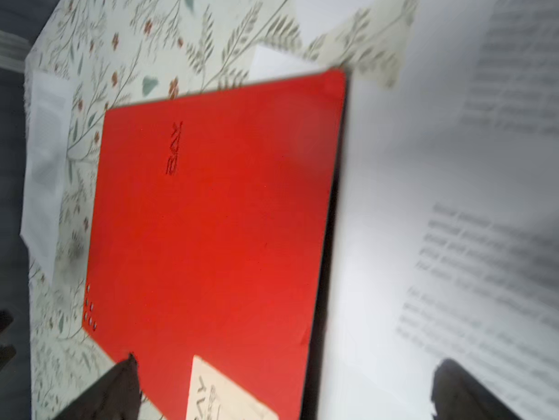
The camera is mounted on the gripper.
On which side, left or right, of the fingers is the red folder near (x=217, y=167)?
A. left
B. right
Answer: A
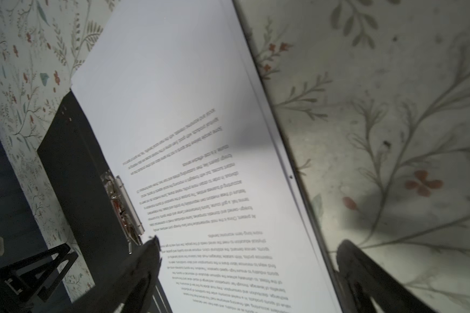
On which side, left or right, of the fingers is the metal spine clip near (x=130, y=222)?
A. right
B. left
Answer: B
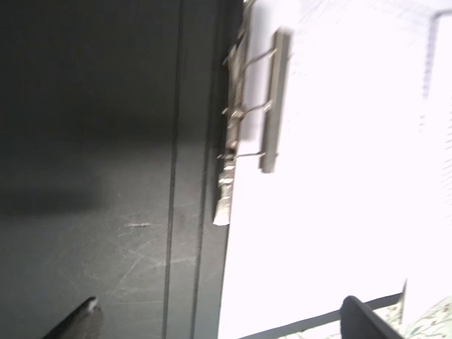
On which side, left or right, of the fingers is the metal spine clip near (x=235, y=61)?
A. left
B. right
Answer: B
